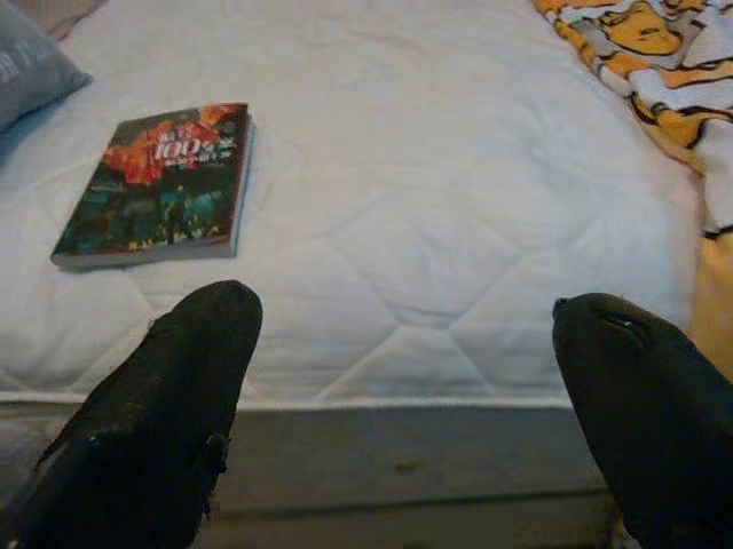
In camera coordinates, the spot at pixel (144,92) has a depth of 58.7 cm.
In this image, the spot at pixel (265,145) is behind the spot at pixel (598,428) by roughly 40.6 cm.
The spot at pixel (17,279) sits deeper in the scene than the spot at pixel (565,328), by 28.3 cm.
